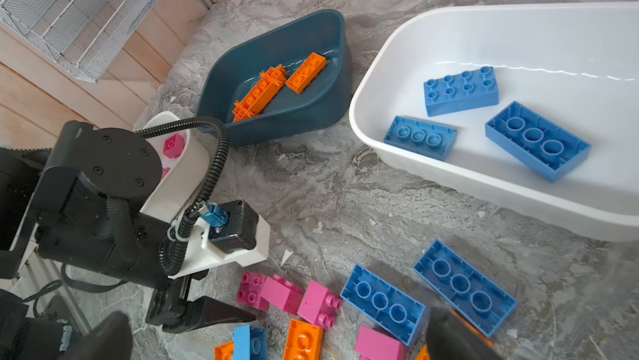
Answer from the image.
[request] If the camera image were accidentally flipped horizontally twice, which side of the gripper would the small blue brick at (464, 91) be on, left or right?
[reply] Right.
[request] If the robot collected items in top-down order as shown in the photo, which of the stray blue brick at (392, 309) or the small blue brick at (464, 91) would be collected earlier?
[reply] The small blue brick.
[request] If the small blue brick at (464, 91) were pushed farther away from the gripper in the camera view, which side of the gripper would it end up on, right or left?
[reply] Right.
